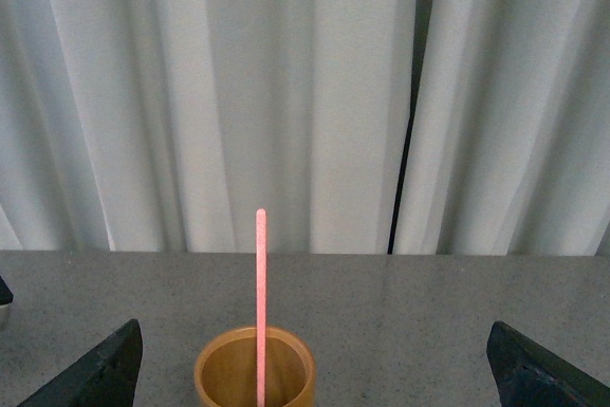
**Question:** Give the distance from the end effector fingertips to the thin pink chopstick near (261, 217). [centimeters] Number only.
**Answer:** 20.0

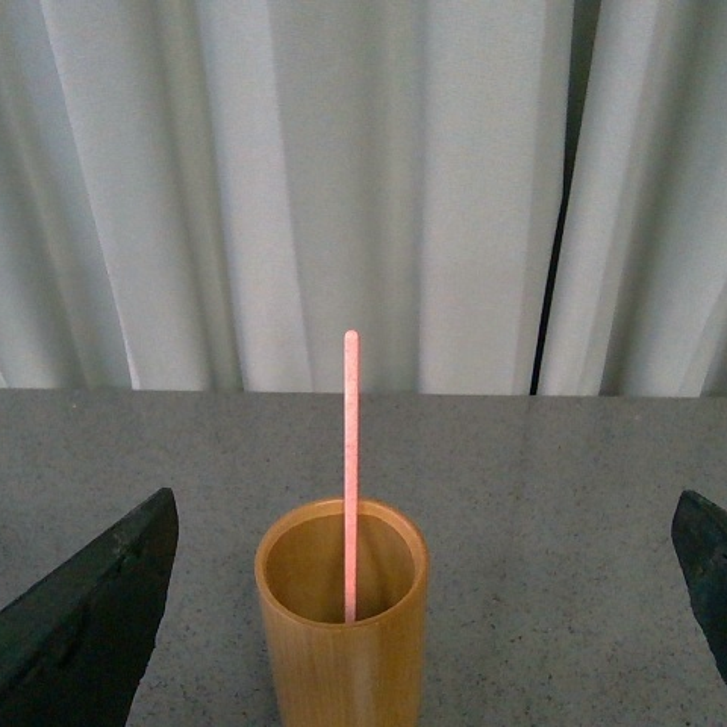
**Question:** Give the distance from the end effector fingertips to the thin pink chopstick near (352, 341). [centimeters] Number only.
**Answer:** 19.8

